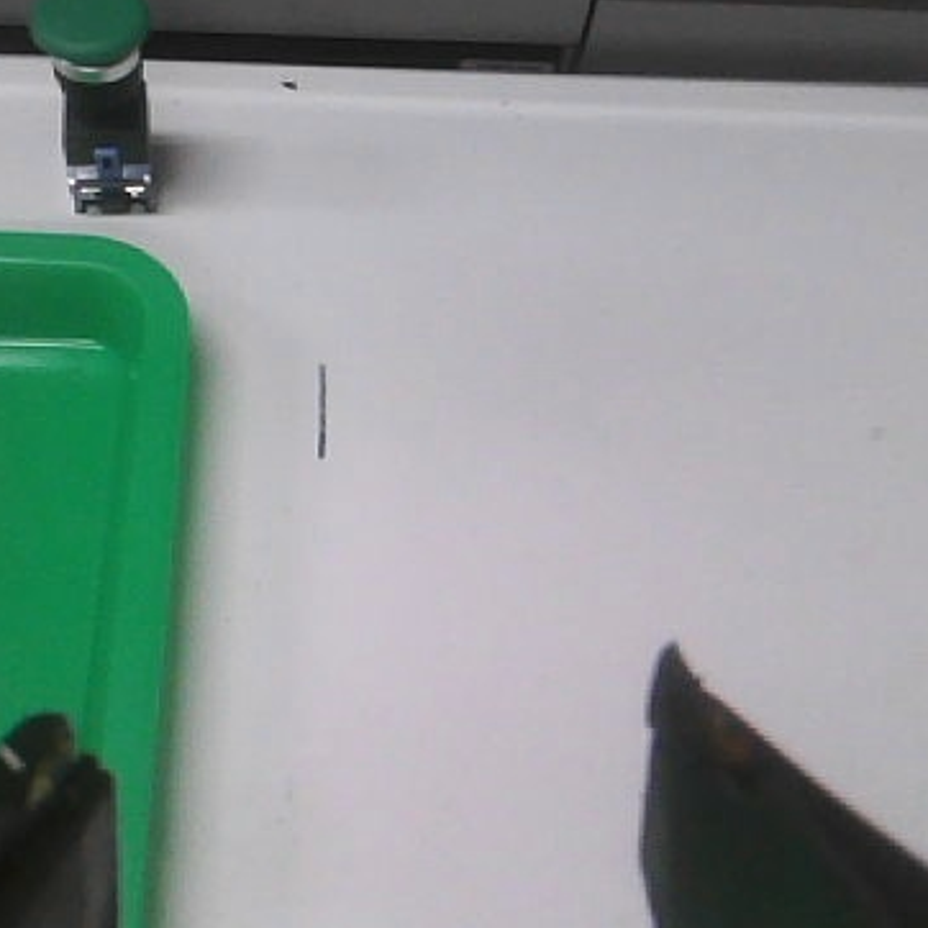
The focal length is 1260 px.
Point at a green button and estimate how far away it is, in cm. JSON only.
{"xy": [88, 21], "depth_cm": 40.5}
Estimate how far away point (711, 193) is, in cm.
48.4
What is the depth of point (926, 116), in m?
0.51
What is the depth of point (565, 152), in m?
0.49
